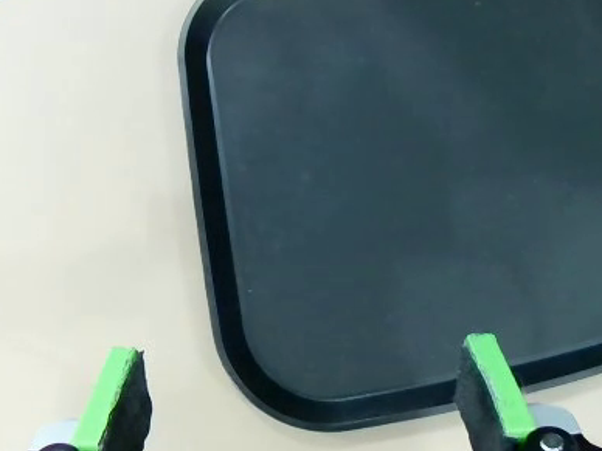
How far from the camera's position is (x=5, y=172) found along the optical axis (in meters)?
0.314

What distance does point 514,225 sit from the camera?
0.287 m

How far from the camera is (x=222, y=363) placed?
0.952 feet

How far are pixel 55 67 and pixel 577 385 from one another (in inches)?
14.32

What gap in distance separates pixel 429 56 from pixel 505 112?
0.176 feet

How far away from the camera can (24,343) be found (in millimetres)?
298

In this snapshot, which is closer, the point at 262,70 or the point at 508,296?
the point at 508,296

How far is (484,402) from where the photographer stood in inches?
4.52

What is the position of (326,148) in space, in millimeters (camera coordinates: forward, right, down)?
(300, 14, -42)

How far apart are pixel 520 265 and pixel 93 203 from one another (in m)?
0.239

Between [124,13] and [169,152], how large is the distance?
10.0 cm

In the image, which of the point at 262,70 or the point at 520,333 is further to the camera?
the point at 262,70

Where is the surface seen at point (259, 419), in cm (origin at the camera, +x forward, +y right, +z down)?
(28.5, -2.2, 10.3)

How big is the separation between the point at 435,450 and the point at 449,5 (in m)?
0.253

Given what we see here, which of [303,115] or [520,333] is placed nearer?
[520,333]

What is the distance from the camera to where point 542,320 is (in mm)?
279

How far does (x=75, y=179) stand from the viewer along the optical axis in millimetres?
310

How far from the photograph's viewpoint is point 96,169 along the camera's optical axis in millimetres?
310

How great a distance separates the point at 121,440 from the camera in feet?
0.364

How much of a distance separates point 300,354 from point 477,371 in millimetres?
172

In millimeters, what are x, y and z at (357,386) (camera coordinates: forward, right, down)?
(281, 29, 83)
